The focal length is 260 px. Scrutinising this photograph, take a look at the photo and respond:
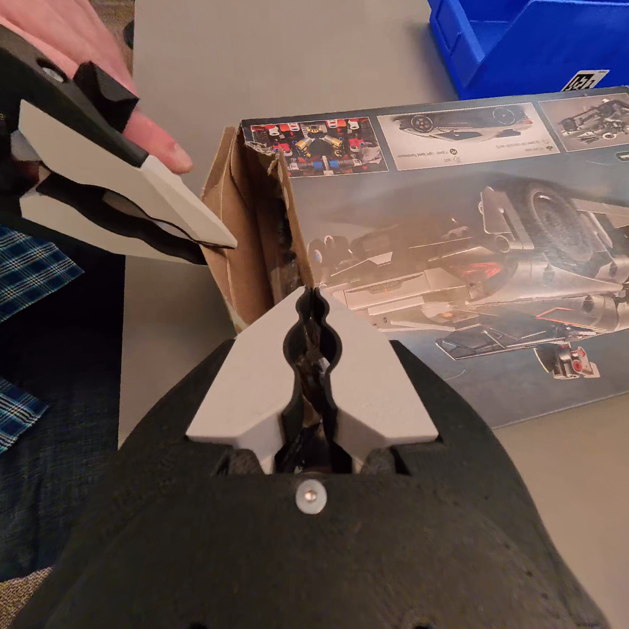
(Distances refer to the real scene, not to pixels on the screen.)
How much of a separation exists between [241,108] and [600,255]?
0.380 metres

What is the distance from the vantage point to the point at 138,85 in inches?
12.37

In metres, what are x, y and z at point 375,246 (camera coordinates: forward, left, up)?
(0.188, -0.043, 0.048)

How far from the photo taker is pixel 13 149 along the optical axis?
124mm

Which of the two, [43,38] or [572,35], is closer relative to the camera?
[43,38]

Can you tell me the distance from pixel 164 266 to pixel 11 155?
0.404ft

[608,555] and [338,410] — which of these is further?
[608,555]

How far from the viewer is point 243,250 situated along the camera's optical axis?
179 mm

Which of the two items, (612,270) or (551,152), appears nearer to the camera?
(612,270)

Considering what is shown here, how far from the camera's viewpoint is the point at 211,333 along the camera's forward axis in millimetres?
229

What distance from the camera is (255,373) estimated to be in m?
0.080

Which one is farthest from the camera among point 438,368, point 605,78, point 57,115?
point 605,78

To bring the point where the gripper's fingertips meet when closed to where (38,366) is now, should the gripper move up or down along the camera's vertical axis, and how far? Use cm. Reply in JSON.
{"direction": "down", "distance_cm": 6.3}

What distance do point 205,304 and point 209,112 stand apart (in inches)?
9.43

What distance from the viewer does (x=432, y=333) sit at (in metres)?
0.170

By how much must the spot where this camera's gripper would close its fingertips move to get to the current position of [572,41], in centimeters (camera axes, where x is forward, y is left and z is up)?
(12.3, -26.9, 27.0)

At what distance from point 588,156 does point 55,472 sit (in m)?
0.524

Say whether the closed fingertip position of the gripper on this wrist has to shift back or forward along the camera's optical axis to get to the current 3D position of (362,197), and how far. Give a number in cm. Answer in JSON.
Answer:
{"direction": "forward", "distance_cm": 4.8}

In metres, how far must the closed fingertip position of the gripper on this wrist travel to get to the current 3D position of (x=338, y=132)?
0.152

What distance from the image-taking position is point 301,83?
1.099 feet

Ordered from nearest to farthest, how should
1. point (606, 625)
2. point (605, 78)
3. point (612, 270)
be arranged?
point (606, 625) → point (612, 270) → point (605, 78)

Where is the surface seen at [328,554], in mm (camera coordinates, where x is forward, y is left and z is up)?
(43, -2, -39)

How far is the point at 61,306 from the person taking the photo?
11.24 inches

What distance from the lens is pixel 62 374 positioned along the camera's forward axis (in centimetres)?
24.8

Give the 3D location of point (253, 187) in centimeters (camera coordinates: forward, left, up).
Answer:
(19.5, 4.5, 9.4)

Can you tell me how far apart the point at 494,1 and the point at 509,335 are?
1.740ft

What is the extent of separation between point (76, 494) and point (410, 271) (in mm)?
319
